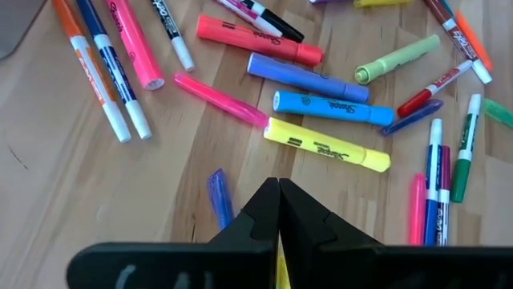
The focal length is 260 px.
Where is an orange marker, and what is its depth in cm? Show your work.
Location: (216, 30)
Edges: (197, 25), (321, 60)
Size in the image = √((321 - 197)² + (60 - 25)²) = 129 px
Physical size ≈ 11.7 cm
Depth = focal length × physical size / size in the image = 260 × 11.7 / 129 = 23.6 cm
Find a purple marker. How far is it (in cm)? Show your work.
Location: (266, 67)
Edges: (248, 62), (367, 98)
Size in the image = √((367 - 248)² + (98 - 62)²) = 124 px
Physical size ≈ 11.8 cm
Depth = focal length × physical size / size in the image = 260 × 11.8 / 124 = 24.7 cm
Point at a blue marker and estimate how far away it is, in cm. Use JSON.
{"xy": [291, 103], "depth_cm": 22.7}
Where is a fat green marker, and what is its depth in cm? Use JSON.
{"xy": [462, 171], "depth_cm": 26.5}
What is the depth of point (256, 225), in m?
0.066
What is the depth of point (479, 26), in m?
0.342
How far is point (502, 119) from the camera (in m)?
0.306
